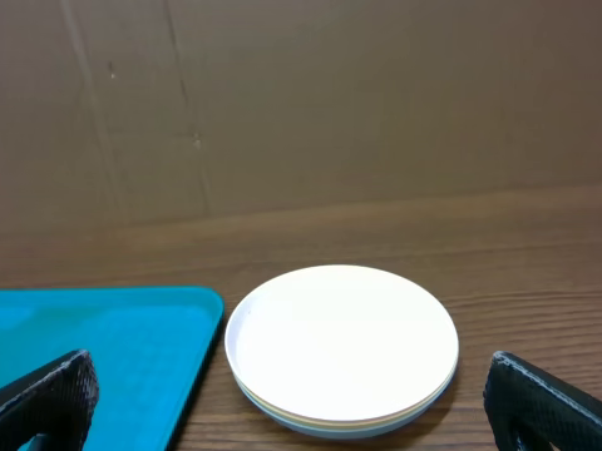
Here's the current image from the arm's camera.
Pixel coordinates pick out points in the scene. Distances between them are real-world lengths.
The segment joining point (31, 163) and point (182, 336) has a length of 454 mm.
Comparing point (190, 351) and point (10, 285), the smaller distance from the camera belongs to point (190, 351).
The distance between the lens and point (255, 135) is 604 mm.
Given point (182, 336) and point (72, 53), the farther one from the lens is point (72, 53).
From the viewpoint of this photo, point (31, 163) is 635 mm away.
